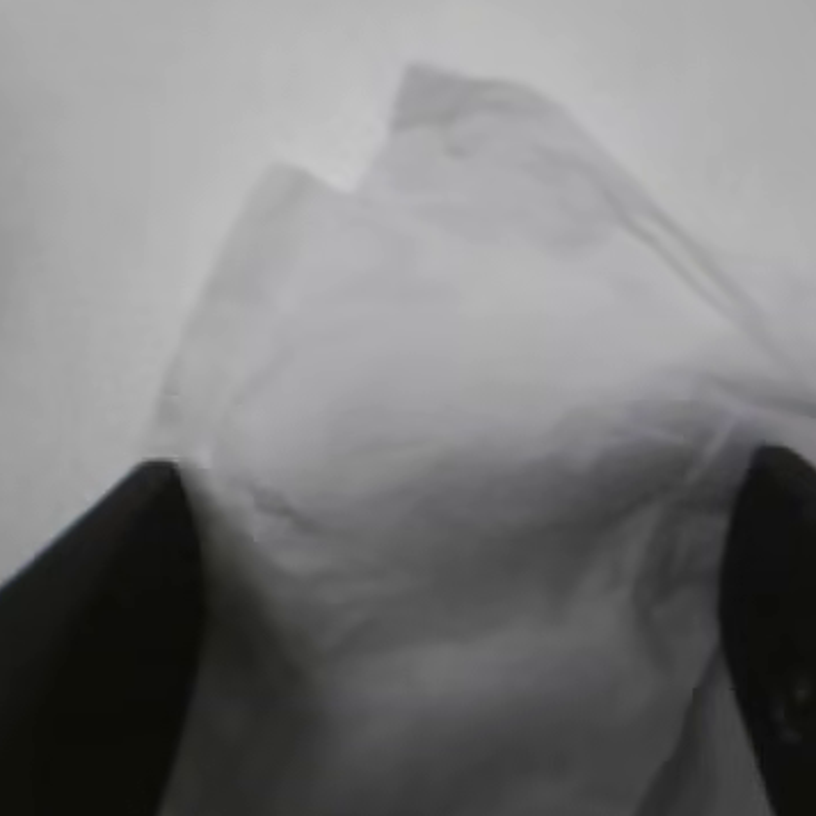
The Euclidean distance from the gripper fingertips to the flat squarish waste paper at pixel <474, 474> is 1.1 centimeters.
